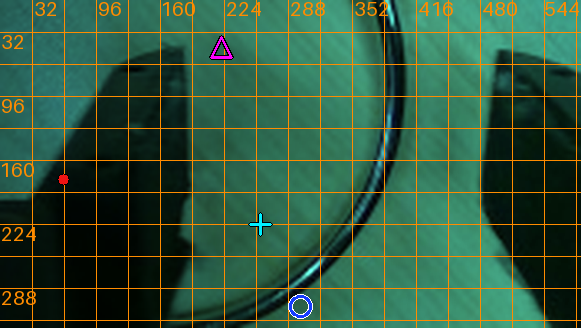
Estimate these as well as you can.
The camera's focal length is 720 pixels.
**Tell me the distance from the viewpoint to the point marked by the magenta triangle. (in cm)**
11.2 cm.

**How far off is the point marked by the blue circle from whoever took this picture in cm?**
12.9 cm.

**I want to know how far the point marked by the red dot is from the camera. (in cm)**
7.0 cm.

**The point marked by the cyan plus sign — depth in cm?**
12.3 cm.

